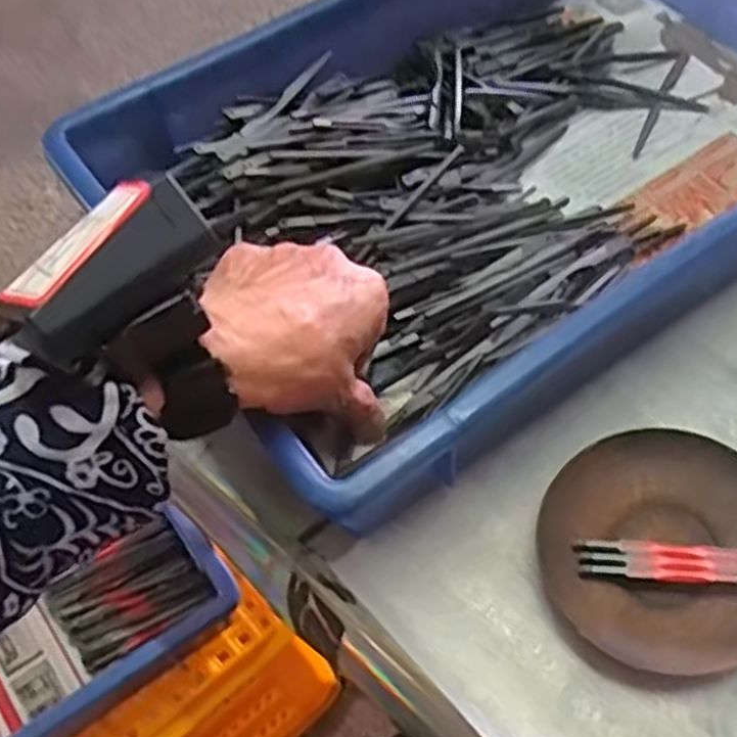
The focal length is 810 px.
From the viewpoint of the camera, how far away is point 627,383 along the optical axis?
421 millimetres

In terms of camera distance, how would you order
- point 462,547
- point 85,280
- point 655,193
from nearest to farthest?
point 85,280
point 462,547
point 655,193

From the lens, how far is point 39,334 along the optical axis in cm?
25.4

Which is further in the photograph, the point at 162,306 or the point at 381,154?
the point at 381,154

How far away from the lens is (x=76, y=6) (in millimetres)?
1579

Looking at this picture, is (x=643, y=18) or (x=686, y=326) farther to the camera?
(x=643, y=18)

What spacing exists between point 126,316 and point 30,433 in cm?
5.2

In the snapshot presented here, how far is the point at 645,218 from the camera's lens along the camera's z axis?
47.2 cm

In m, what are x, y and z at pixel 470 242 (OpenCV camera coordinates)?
(0.055, -0.065, 0.436)

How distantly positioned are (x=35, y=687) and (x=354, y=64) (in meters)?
0.528

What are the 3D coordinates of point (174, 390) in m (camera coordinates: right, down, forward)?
(-0.067, 0.009, 0.288)

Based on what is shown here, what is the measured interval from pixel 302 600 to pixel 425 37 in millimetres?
359

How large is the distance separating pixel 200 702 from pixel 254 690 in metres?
0.080

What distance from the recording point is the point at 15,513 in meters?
0.276

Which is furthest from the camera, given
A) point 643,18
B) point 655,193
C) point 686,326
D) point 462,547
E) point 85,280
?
point 643,18

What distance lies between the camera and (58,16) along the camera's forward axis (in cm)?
157.1

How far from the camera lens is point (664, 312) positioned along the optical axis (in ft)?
1.378

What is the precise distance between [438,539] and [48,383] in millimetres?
188

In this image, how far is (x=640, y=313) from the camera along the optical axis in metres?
0.393

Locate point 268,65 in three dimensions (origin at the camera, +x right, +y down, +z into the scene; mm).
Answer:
(-57, -172, 497)

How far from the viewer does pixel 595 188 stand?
49.6cm

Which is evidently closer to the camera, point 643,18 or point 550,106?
point 550,106

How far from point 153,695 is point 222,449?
1.061 feet
